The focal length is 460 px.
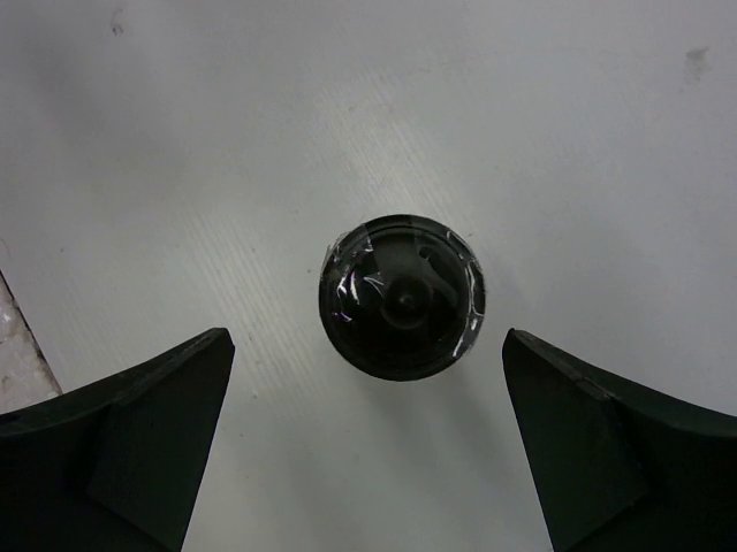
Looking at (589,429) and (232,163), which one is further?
(232,163)

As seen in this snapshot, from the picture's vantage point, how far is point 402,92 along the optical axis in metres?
0.271

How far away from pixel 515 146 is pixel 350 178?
10.0cm

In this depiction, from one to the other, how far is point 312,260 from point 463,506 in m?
0.171

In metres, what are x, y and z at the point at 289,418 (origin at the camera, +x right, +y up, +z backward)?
(-0.045, -0.086, -0.270)

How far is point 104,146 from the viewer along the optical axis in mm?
276

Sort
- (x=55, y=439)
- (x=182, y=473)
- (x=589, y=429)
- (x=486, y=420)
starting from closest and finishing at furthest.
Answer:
(x=55, y=439), (x=589, y=429), (x=182, y=473), (x=486, y=420)

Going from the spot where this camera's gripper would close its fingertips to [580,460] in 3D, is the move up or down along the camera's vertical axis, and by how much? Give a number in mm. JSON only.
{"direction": "down", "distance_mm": 18}

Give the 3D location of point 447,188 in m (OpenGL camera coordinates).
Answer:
(0.049, 0.051, -0.269)

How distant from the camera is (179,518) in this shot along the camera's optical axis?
0.110 meters

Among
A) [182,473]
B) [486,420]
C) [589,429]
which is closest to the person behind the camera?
[589,429]

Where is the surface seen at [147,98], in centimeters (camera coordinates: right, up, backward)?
(-13.3, 10.8, -27.6)

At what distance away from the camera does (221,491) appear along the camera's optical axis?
271 mm

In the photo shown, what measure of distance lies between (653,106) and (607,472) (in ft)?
0.860

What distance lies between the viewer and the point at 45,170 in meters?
0.277

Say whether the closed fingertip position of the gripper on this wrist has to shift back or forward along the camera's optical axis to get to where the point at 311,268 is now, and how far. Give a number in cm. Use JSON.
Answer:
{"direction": "forward", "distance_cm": 12.2}

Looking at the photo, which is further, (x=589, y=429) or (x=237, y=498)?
(x=237, y=498)

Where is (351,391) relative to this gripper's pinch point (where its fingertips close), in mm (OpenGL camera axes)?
(-8, -49, -120)

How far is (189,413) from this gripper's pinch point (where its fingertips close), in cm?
5.8

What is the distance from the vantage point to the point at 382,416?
26.8 centimetres

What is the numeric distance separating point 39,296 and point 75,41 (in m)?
0.159

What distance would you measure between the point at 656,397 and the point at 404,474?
8.18 inches

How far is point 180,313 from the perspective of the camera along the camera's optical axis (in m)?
0.273

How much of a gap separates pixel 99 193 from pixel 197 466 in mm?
219

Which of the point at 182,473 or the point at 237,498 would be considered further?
the point at 237,498

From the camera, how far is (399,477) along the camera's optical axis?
26.7 cm

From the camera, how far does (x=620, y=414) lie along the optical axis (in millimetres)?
78
